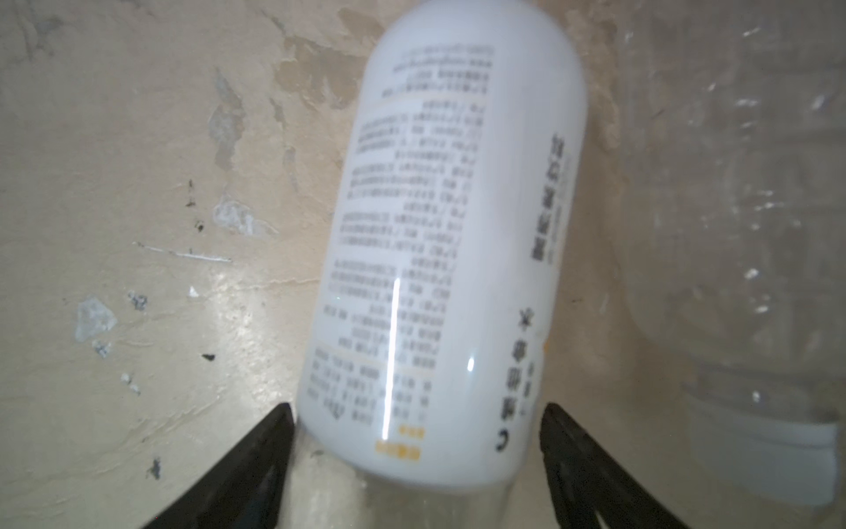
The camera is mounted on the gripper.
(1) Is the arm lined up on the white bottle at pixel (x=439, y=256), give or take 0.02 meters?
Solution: no
